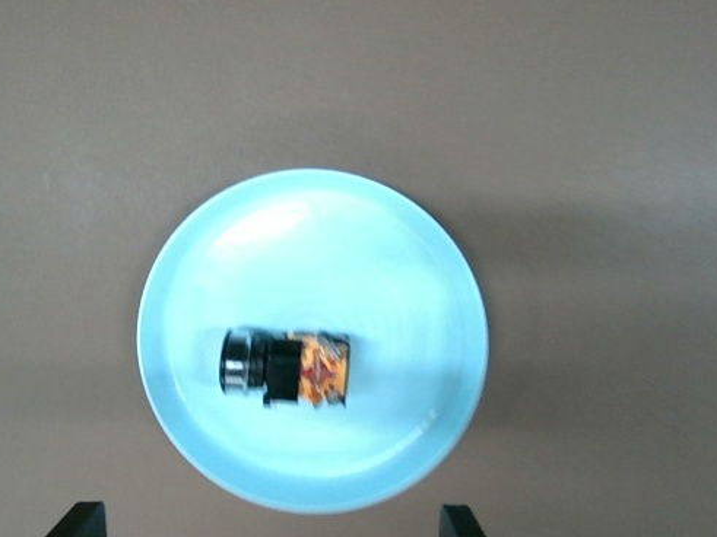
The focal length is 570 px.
the light blue plate at [298, 248] - width = 18.6 cm
the light blue plate at [298, 248] z-depth = 30.4 cm
